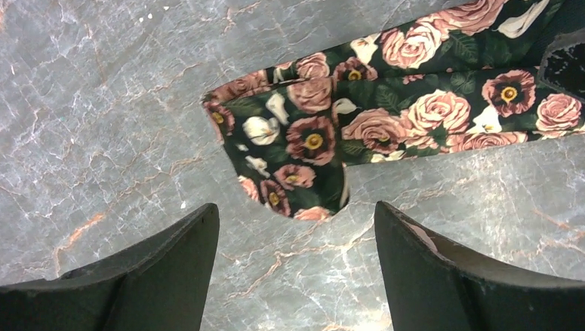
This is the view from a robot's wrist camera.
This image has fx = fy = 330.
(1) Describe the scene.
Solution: A dark fabric item with a floral print lies on a grey surface with pale veins, and one end of it is folded over. Two dark gripper fingers reach in from the bottom edge. Part of another dark object shows at the right edge.
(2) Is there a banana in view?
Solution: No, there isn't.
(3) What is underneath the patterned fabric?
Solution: A grey marbled surface.
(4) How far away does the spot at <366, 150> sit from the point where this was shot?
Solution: 19.0 cm
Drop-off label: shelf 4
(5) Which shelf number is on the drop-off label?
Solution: The label says shelf 4.
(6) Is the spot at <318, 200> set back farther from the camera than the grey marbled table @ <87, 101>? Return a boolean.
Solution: false
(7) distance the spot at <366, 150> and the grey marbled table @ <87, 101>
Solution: 20.9 cm
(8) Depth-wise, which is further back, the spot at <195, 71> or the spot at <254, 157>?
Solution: the spot at <195, 71>
